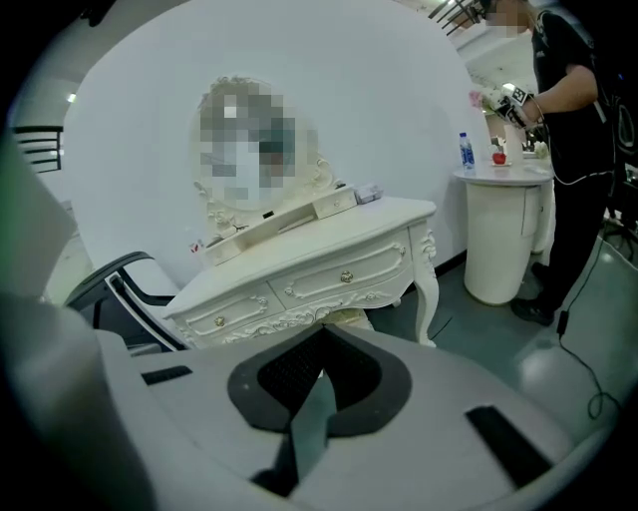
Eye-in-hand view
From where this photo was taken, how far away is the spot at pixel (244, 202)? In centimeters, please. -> Approx. 64.9 cm.
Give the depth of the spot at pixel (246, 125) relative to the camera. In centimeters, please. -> Approx. 55.2 cm.
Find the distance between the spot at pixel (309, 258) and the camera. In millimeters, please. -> Approx. 347 mm.
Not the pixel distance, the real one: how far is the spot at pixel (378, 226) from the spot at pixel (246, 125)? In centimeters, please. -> Approx. 76.8 cm.
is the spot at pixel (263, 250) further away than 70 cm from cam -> No.
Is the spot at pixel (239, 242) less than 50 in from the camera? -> Yes.
